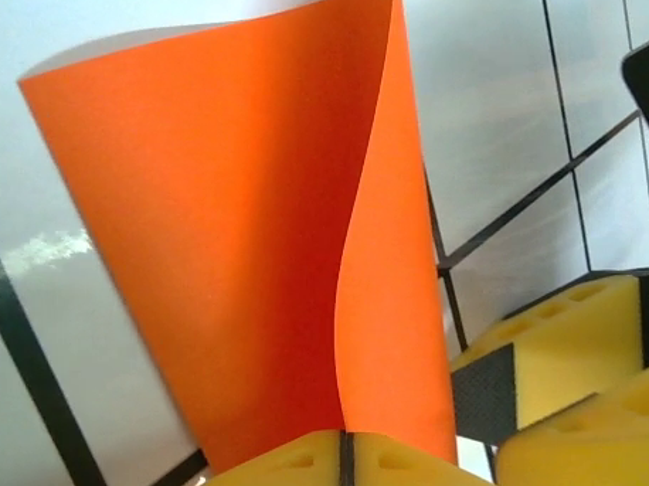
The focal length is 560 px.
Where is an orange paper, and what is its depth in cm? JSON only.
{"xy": [238, 160], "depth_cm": 10.0}
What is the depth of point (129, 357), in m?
0.087
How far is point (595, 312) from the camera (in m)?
0.151
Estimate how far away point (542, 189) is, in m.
0.198
